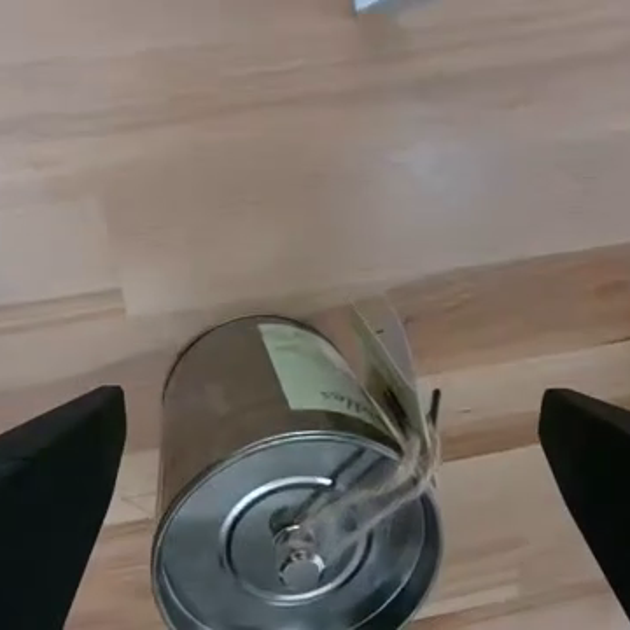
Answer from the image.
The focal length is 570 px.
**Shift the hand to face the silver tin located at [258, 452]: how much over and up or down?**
Left: 0.015 m / down: 0.020 m.

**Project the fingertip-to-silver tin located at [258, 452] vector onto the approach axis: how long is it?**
0.019 m.

